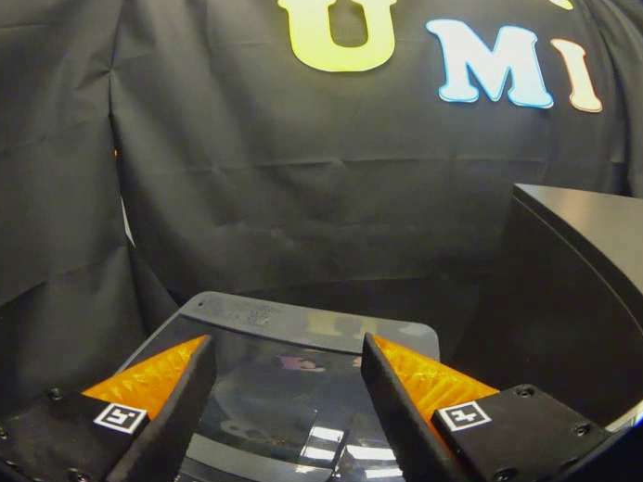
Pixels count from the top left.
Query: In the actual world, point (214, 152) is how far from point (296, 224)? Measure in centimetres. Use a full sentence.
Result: The distance of point (214, 152) from point (296, 224) is about 33.0 centimetres.
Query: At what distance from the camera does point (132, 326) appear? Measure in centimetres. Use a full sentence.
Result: The distance from the camera to point (132, 326) is 72.1 centimetres.
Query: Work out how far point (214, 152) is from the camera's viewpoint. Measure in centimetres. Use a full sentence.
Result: Point (214, 152) is at a depth of 74.7 centimetres.
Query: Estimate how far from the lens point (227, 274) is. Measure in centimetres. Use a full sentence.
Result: Point (227, 274) has a depth from the camera of 87.4 centimetres.
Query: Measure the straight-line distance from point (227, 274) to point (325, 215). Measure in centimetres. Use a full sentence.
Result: Point (227, 274) and point (325, 215) are 35.3 centimetres apart.
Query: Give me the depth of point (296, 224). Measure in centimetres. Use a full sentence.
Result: From the viewpoint of this photo, point (296, 224) is 87.4 centimetres away.
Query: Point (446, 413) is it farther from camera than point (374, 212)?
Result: no
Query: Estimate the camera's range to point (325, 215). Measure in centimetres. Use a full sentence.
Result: The picture puts point (325, 215) at a depth of 86.5 centimetres.
